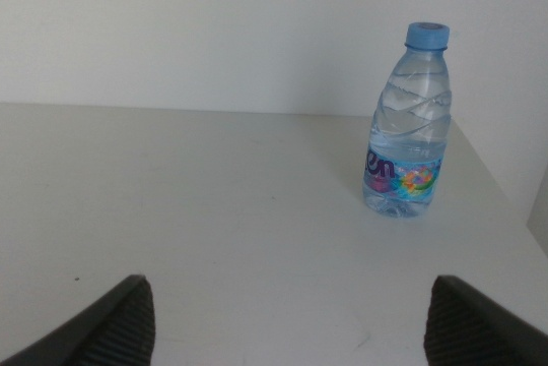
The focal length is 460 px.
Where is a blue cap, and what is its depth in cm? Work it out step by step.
Pixel: (427, 35)
Endpoints: (408, 32), (448, 40)
Apparent span = √((448 − 408)² + (40 − 32)²) = 41 px
Real span ≈ 3.0 cm
Distance = focal length × real span ÷ apparent span = 460 × 3.0 ÷ 41 = 33.7 cm
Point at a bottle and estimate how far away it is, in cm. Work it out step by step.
Pixel: (412, 118)
Endpoints: (393, 216), (430, 23)
Apparent span = √((430 − 393)² + (216 − 23)²) = 197 px
Real span ≈ 17.0 cm
Distance = focal length × real span ÷ apparent span = 460 × 17.0 ÷ 197 = 39.7 cm
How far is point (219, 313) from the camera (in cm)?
33.1
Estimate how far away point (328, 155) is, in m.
0.55
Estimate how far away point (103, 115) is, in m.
0.62
